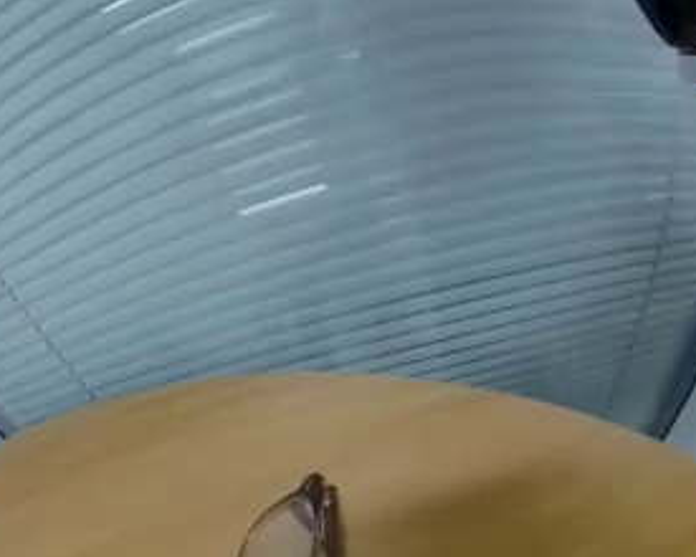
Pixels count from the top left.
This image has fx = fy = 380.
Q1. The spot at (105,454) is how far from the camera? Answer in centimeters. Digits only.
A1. 21.2

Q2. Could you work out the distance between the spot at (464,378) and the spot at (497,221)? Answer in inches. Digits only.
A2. 7.7

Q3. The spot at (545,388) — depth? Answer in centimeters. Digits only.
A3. 51.6

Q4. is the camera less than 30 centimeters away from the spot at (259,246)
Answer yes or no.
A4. No.

